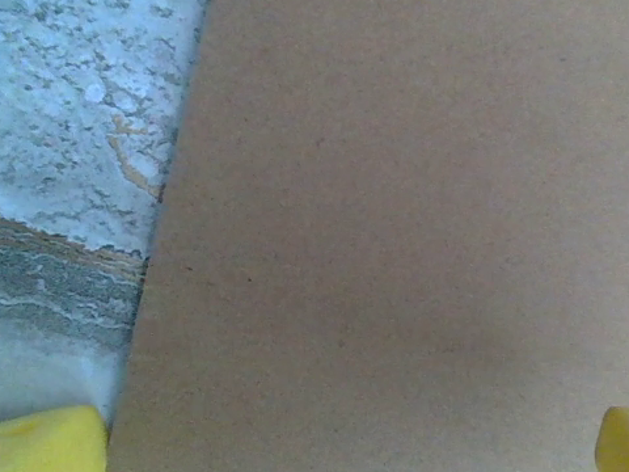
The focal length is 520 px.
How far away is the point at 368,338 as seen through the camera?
11.2 cm

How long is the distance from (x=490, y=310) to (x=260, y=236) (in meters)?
0.06

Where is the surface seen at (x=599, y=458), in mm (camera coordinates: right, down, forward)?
(52, 41, 90)

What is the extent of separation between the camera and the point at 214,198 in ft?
0.33

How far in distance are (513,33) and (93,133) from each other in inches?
3.66

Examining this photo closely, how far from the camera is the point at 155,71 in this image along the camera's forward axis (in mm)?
92

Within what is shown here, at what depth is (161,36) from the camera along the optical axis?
9.2 cm

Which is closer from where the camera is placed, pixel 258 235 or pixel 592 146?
pixel 258 235

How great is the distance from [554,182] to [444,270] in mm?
36

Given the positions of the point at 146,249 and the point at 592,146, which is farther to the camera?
the point at 592,146

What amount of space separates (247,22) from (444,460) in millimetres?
105

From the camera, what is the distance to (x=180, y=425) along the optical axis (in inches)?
3.99

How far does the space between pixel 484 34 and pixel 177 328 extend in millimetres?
92

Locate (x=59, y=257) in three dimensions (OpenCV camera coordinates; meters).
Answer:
(-0.043, 0.004, 0.088)

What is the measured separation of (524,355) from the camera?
0.12 meters

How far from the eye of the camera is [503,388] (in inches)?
4.80

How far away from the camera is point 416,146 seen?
112mm

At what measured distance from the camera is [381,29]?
108 mm

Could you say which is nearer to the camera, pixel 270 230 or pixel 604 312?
pixel 270 230

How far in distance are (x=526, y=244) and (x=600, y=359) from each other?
40 millimetres

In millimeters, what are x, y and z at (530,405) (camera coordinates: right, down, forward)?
(54, 42, 125)
